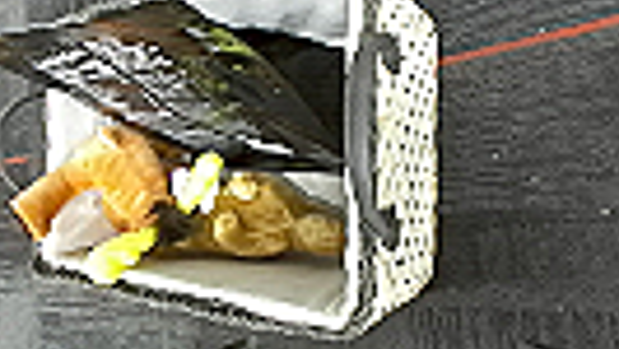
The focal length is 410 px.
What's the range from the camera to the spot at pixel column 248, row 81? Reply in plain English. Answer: The camera is 28.6 cm from the spot at pixel column 248, row 81.
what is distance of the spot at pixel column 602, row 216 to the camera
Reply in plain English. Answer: Looks like 34.4 cm.
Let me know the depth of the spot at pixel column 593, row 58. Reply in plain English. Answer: About 35.0 cm from the camera.
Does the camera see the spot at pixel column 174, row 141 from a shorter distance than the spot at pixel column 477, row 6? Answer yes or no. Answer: no
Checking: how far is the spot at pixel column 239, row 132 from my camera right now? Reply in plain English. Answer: It's roughly 39.8 cm from the lens.
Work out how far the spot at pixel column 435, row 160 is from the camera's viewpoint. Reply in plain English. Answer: 40.8 cm.
